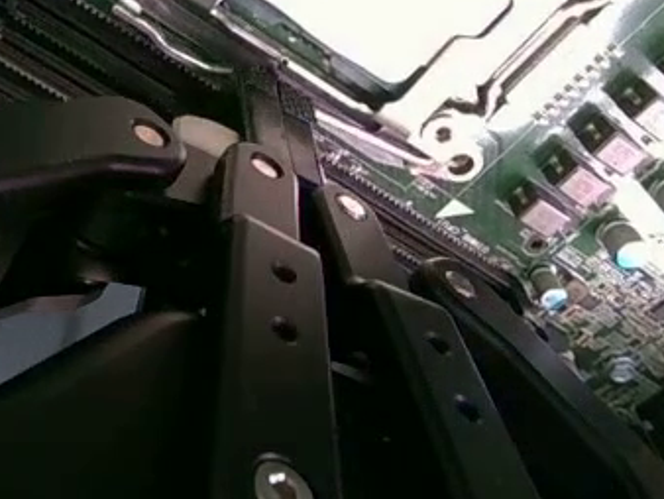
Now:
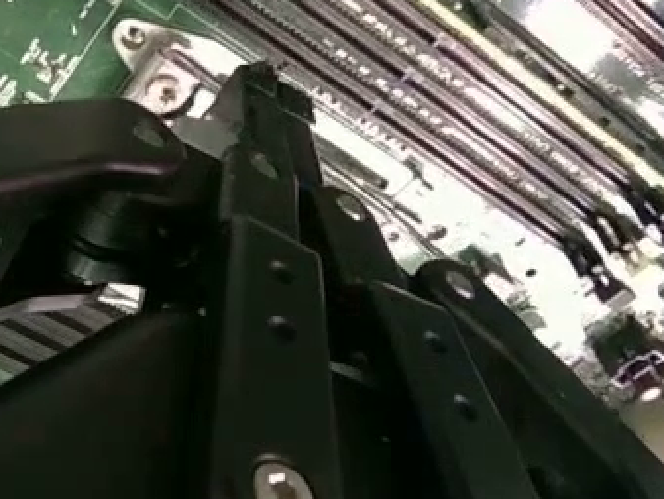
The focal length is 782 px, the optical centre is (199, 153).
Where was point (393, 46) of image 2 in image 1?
out of view
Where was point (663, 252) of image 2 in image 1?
out of view
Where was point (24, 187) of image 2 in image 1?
on the gripper
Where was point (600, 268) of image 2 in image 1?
out of view
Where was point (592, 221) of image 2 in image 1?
out of view
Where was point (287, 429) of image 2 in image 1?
on the gripper
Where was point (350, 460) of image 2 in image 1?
on the gripper
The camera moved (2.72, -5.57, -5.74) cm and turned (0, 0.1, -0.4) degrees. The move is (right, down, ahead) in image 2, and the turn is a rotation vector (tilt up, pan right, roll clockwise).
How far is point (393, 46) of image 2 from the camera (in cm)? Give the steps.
Same point in image 1: out of view, so can't triangulate
Depth ≈ 17.4 cm
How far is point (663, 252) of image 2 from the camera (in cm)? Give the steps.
Same point in image 1: out of view, so can't triangulate
Depth ≈ 18.5 cm
